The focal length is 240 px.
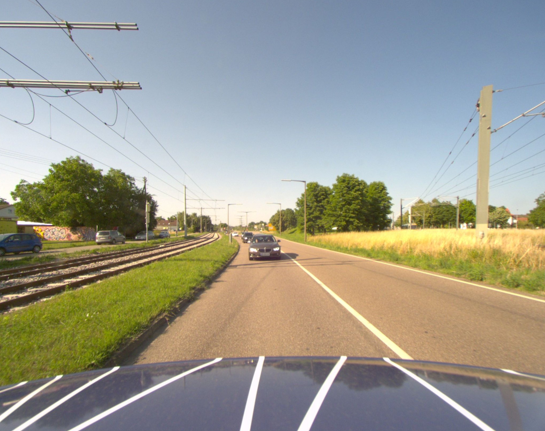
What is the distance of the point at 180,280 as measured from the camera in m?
6.94

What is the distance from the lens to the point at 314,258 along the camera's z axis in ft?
46.4

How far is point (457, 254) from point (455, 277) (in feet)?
10.7

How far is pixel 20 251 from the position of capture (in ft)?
52.1

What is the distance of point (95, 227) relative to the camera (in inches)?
1417

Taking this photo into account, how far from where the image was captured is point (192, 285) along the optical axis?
6500mm

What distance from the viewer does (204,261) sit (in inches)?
441

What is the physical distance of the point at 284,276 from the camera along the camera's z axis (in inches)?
337

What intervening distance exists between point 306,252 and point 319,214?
29.4 meters

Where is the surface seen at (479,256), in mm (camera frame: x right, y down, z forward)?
(7218, 1444, 8707)

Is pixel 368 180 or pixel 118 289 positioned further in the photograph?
pixel 368 180

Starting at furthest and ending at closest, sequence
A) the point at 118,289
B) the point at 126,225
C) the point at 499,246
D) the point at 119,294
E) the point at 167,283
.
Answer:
the point at 126,225
the point at 499,246
the point at 167,283
the point at 118,289
the point at 119,294

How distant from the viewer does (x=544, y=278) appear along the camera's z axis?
5670 millimetres

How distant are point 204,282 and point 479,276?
7.72 m

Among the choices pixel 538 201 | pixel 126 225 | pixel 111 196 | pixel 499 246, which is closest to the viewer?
pixel 499 246

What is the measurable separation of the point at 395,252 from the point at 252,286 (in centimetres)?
835

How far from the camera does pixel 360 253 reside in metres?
15.1

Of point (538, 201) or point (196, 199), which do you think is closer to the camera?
point (196, 199)

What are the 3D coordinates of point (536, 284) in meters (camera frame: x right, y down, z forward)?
(5.80, 1.54, 5.50)

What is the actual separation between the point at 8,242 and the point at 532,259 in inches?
1093

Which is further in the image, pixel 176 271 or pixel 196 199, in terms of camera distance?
pixel 196 199

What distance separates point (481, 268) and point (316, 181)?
136 feet

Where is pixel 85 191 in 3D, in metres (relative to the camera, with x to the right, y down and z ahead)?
(-29.17, -3.58, 36.86)
